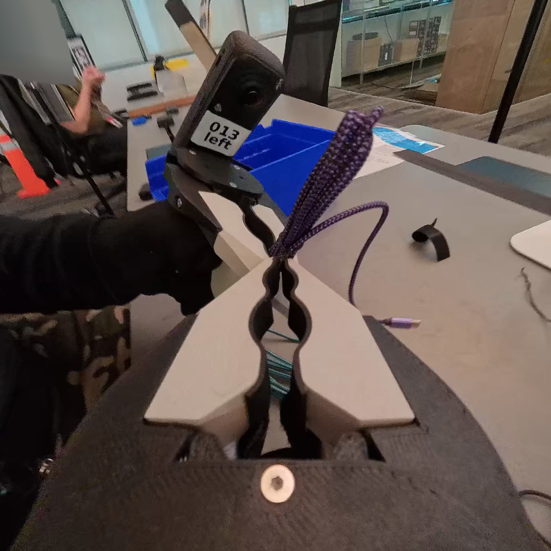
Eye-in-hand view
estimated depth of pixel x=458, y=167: 54.5 cm.
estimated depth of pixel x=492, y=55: 250.0 cm.
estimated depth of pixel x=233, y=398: 6.7 cm.
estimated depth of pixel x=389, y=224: 43.4 cm.
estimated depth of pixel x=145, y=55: 407.4 cm.
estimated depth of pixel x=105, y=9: 371.4 cm.
